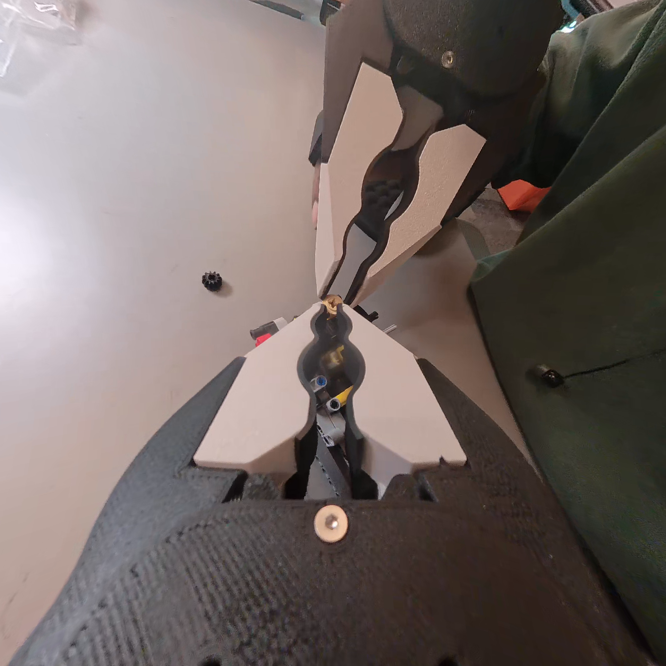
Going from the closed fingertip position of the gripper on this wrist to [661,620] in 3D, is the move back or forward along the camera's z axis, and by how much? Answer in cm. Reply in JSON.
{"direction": "forward", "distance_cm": 2.2}

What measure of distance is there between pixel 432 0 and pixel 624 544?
317mm

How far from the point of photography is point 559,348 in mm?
220

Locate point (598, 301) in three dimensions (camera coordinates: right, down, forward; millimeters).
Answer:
(193, -23, 203)

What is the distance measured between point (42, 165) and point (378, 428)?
28.3 centimetres

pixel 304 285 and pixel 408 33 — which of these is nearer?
pixel 408 33

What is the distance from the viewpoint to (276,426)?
0.238 ft

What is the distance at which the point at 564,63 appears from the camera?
0.866ft

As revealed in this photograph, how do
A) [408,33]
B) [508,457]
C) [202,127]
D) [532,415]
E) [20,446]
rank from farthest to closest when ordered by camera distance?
[202,127] → [532,415] → [20,446] → [408,33] → [508,457]

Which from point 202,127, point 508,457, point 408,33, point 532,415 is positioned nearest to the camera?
point 508,457

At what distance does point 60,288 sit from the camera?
0.551 ft

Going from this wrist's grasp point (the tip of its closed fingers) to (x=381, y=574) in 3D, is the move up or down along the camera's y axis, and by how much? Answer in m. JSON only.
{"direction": "down", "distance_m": 0.053}

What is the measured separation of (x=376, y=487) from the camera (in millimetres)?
180

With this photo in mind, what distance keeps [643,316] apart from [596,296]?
29mm

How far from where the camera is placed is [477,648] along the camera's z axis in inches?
1.49

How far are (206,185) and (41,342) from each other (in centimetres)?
16.2

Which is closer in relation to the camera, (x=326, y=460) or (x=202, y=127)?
(x=326, y=460)

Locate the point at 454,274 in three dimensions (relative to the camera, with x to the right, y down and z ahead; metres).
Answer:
(0.131, -0.063, 0.301)

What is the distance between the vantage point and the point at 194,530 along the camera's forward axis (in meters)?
0.05

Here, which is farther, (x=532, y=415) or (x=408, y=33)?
(x=532, y=415)

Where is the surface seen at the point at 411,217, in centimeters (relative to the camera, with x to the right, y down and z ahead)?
(3.9, -5.7, 13.7)

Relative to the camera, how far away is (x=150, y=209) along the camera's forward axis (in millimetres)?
209

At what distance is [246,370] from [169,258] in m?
0.15

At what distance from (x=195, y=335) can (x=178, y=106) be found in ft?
0.76

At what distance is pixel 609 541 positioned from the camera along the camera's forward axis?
19.0cm

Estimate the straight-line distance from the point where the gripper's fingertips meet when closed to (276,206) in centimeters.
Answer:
15.1

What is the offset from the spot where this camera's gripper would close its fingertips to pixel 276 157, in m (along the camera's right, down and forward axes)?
(-0.057, -0.160, 0.126)
